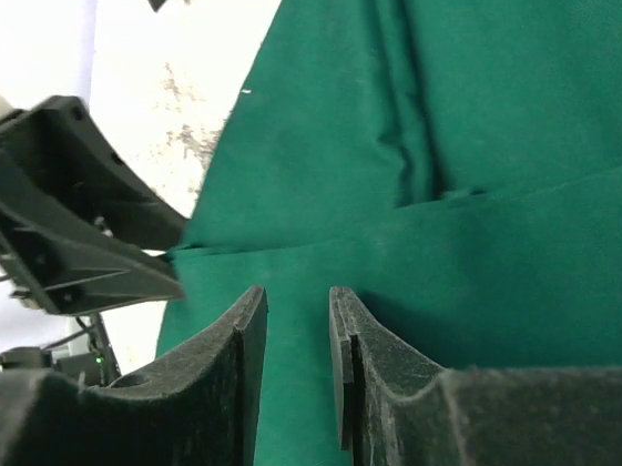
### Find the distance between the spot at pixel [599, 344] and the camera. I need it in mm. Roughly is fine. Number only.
119

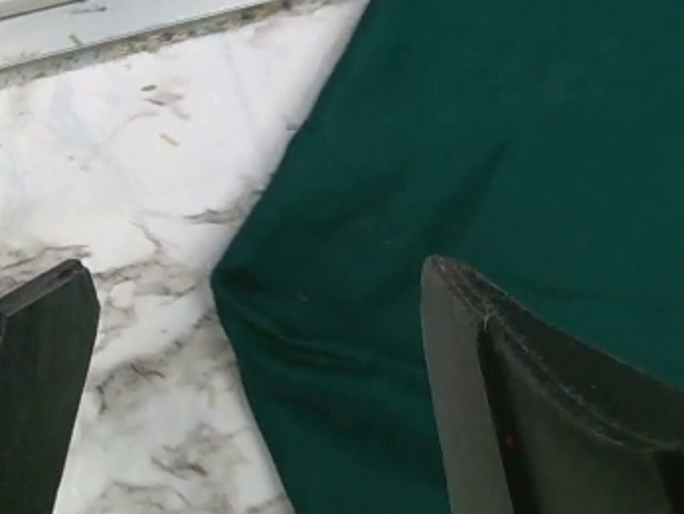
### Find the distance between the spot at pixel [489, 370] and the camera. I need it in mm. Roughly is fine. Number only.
106

